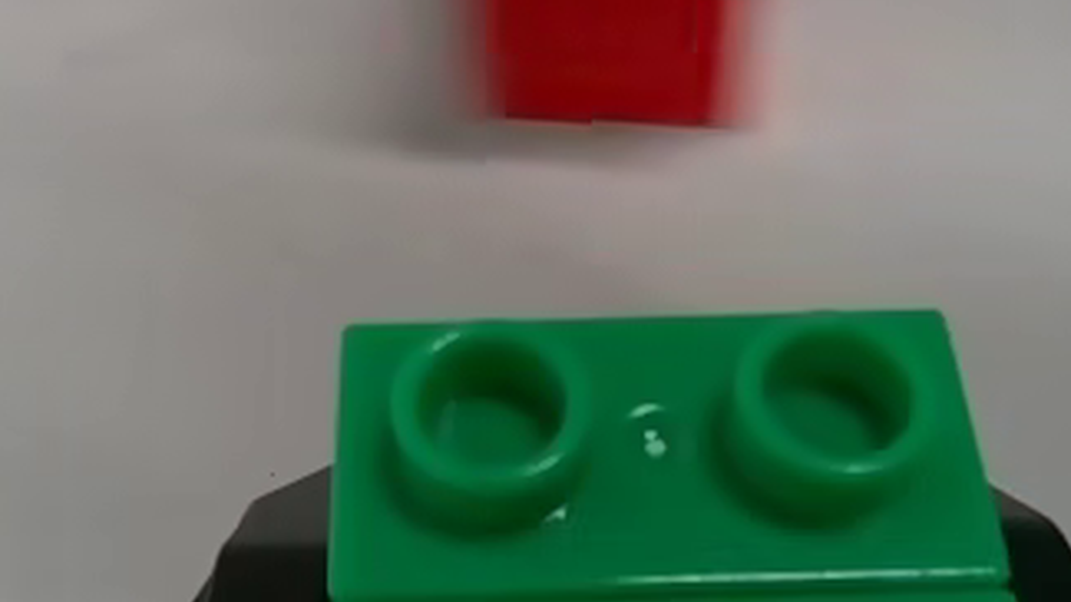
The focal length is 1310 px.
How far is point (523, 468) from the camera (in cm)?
6.8
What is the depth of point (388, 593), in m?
0.07
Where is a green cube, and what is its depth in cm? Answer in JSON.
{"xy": [576, 458], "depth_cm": 6.9}
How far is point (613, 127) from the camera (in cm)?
15.1
